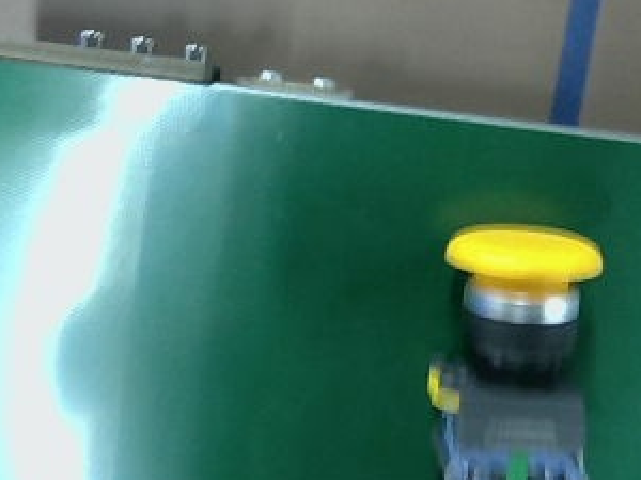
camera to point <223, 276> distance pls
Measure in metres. 0.293 metres
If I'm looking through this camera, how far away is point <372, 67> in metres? 0.339 metres
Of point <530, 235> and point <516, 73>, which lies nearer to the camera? Point <530, 235>
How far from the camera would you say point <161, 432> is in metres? 0.298 metres
